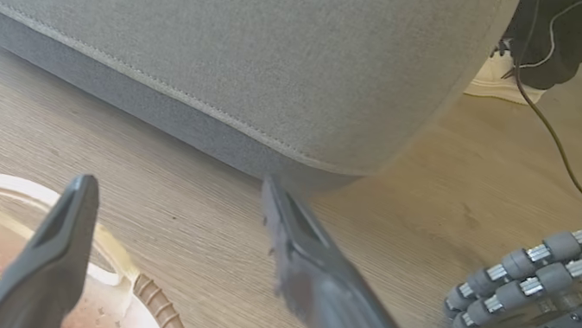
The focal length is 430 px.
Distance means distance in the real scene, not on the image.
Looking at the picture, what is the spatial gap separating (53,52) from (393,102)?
0.32 m

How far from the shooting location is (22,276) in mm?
67

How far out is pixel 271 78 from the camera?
0.34 m

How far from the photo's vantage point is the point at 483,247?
0.63 meters

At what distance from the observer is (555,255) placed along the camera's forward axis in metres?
0.38

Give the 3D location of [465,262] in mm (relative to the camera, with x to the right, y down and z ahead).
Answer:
(211, 121, 592)

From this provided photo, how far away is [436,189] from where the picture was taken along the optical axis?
664mm

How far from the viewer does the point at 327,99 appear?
0.34m

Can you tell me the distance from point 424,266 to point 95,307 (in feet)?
1.35

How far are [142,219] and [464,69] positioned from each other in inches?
12.18

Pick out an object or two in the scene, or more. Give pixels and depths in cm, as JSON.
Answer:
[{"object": "roller wheel", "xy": [567, 260], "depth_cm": 38.0}]

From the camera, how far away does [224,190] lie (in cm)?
48.1

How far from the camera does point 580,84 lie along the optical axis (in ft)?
3.85

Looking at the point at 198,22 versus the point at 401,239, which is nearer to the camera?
the point at 198,22

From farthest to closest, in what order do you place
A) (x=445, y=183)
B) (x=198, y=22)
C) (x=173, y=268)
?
(x=445, y=183) > (x=173, y=268) > (x=198, y=22)

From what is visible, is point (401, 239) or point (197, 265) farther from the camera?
point (401, 239)

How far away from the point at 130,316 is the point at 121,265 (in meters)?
0.03

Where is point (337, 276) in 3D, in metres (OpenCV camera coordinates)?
(0.008, 0.020, 0.080)
